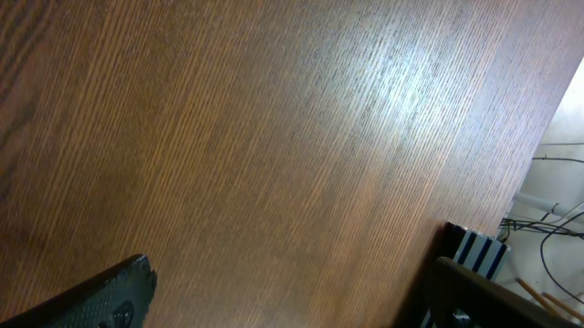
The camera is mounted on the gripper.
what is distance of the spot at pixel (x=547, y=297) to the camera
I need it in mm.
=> 1470 mm or so.
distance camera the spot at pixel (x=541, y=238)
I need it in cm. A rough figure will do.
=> The depth is 142 cm.
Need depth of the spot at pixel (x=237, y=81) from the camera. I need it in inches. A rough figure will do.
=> The camera is 8 in from the spot at pixel (x=237, y=81).
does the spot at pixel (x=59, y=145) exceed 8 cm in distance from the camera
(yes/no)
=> yes
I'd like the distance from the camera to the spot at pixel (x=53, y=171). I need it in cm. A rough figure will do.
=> About 18 cm from the camera.
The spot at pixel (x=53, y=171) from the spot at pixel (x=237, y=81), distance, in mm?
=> Roughly 126 mm in a straight line.
